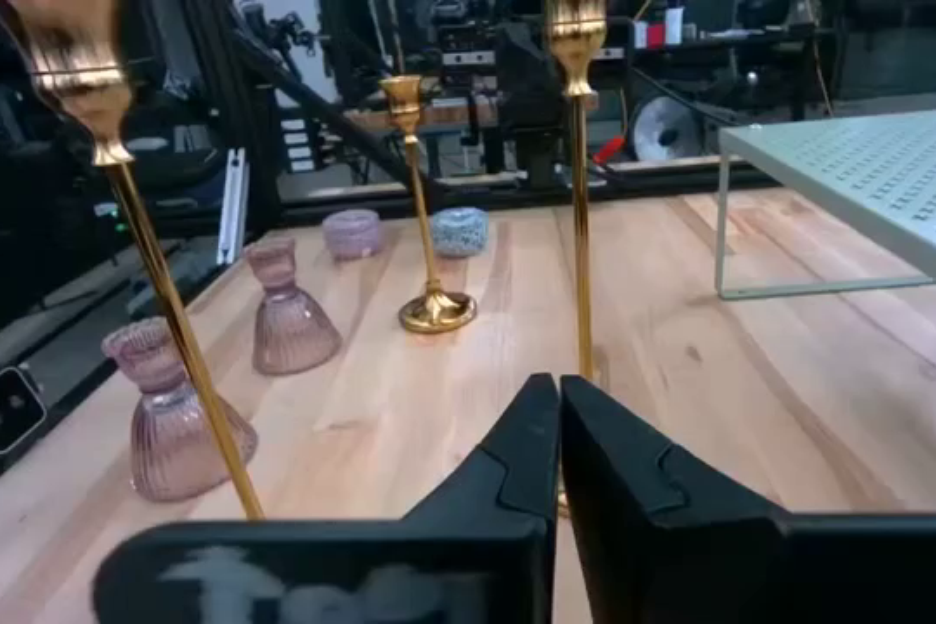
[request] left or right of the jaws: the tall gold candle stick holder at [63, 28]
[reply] Going by the photo, left.
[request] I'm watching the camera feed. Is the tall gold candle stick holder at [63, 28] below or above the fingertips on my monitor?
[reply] In the image, the tall gold candle stick holder at [63, 28] is above the fingertips.
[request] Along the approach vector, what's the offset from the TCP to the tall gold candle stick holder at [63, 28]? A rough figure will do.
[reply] Approximately 6 cm.
